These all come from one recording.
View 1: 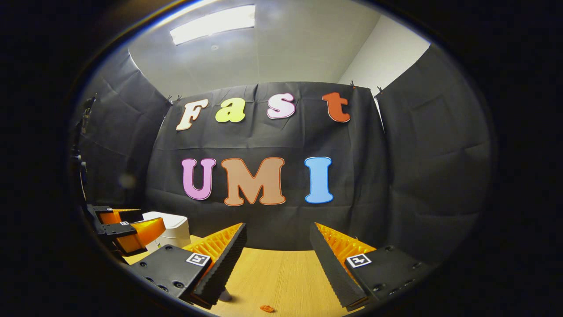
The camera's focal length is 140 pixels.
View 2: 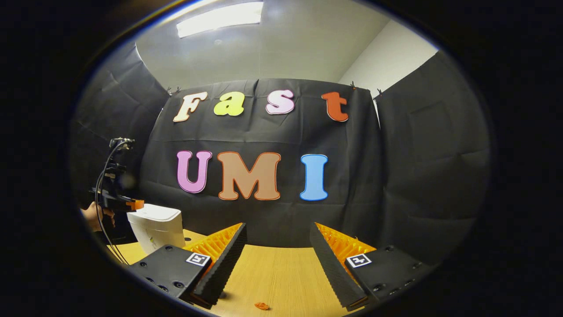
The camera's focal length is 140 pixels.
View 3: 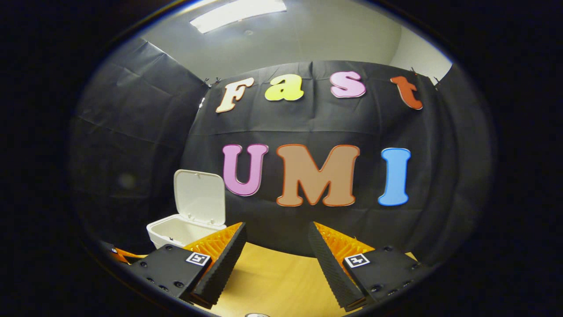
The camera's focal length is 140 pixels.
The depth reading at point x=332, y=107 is 0.577 m.
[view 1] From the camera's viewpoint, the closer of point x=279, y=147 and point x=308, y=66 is point x=279, y=147.
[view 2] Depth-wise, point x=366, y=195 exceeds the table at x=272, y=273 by 0.246 m.
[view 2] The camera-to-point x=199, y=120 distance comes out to 0.835 m.
